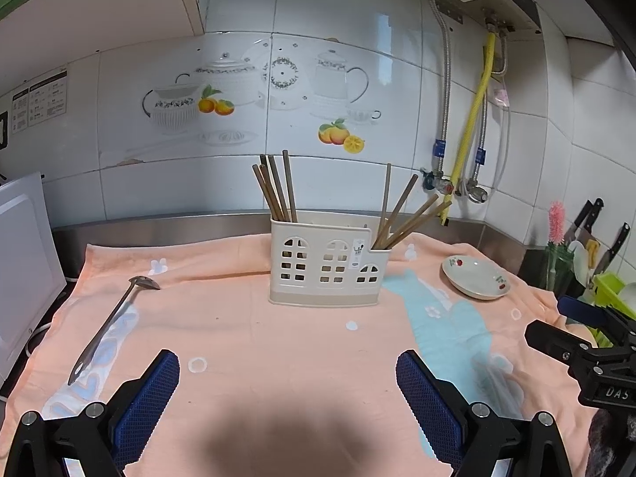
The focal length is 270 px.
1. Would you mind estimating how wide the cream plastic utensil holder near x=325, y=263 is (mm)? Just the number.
188
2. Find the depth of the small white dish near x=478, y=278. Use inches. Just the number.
21.5
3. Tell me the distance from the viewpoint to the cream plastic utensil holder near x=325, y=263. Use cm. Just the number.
41.0
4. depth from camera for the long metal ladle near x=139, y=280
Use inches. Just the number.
16.3
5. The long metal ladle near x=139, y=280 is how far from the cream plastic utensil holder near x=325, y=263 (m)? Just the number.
0.312
